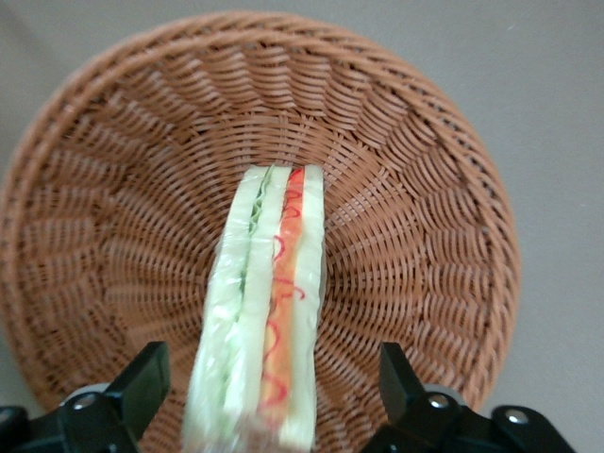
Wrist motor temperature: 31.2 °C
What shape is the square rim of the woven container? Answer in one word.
Round
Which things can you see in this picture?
I can see a clear-wrapped sandwich in a brown wicker basket on a grey surface, with two black gripper fingers at the bottom.
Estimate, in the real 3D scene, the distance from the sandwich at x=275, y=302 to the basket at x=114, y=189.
0.146 meters
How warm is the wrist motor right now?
It's 31.2 °C.
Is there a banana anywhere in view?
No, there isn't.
